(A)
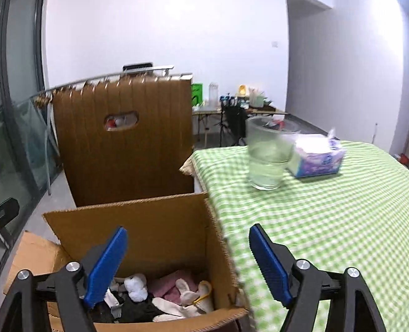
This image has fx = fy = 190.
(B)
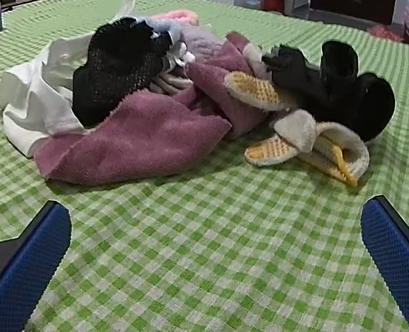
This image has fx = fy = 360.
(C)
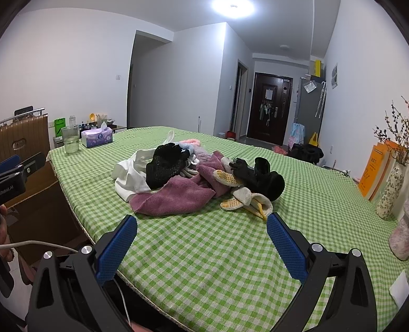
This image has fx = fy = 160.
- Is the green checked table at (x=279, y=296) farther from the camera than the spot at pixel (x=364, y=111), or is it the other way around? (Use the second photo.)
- The spot at pixel (x=364, y=111)
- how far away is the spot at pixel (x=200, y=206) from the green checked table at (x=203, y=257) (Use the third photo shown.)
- ~105 millimetres
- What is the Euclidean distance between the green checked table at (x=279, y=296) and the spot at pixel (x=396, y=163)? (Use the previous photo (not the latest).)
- ~189 millimetres
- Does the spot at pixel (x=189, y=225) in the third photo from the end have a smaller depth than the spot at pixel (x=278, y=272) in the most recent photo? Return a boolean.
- False
